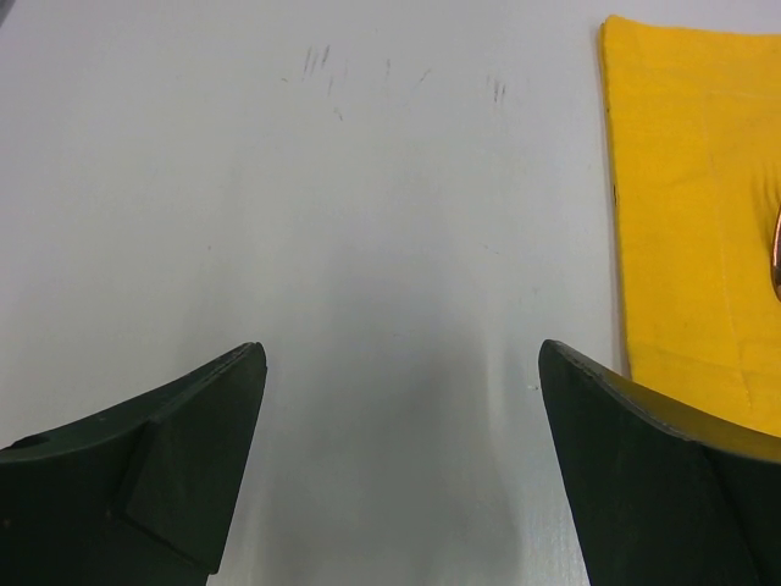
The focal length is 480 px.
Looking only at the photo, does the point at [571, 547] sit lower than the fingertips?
yes
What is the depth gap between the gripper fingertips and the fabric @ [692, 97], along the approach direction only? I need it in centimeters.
14.3 cm
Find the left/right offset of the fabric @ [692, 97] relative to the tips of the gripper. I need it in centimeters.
14.3 cm to the right
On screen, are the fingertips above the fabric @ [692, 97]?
no
